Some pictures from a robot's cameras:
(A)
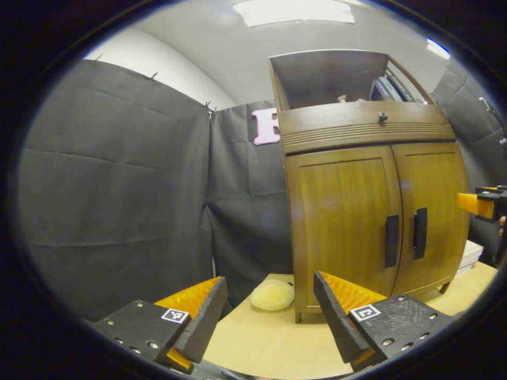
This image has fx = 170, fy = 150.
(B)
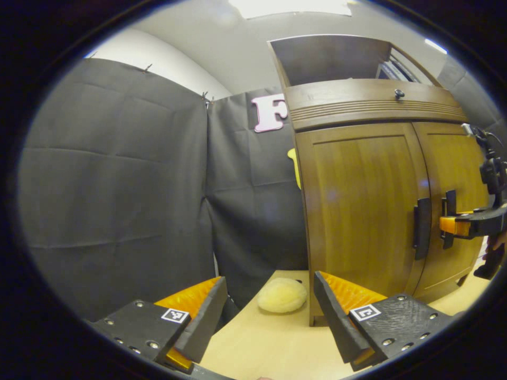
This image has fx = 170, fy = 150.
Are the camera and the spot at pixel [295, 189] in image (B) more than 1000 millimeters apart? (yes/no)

no

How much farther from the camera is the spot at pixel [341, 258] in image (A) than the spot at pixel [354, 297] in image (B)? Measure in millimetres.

243 millimeters

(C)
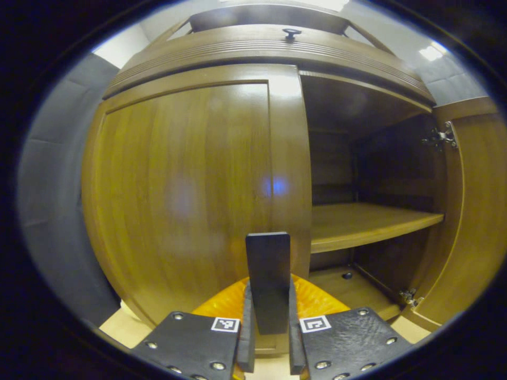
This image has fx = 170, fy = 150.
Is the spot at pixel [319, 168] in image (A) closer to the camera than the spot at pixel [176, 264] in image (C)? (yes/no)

no

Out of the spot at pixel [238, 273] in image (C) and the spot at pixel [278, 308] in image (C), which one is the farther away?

the spot at pixel [238, 273] in image (C)

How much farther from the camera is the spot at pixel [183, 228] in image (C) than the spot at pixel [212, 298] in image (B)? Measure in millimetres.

47 millimeters

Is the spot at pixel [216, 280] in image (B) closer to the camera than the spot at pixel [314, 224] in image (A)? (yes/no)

yes

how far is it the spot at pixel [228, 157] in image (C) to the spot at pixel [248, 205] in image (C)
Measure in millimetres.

51 millimeters

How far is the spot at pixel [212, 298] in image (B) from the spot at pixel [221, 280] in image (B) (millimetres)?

32 millimeters

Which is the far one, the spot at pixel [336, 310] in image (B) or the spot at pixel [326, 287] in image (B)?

the spot at pixel [326, 287] in image (B)

